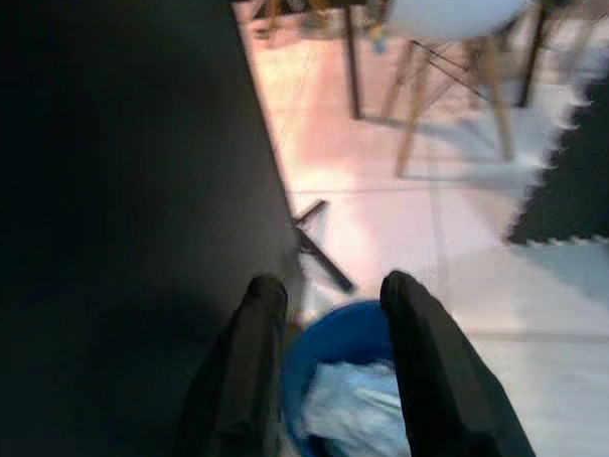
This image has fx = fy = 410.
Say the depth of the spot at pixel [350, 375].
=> 73.0cm
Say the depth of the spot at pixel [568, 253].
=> 99.4cm
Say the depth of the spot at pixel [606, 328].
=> 85.6cm
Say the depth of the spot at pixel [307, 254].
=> 110.6cm
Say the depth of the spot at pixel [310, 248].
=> 108.3cm
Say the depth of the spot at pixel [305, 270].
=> 103.2cm
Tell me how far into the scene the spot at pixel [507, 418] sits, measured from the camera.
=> 6.4cm
